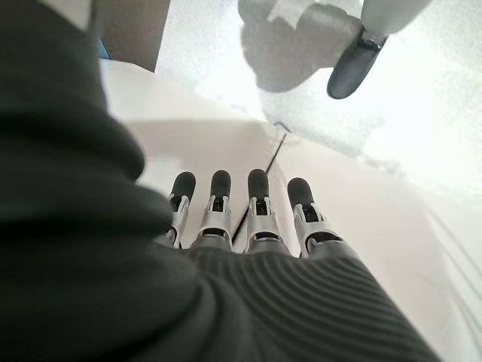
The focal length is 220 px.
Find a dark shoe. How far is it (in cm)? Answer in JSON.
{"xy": [352, 68], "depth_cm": 45.0}
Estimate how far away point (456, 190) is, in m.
0.479
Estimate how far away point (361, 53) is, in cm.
43.1
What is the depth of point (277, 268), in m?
0.067
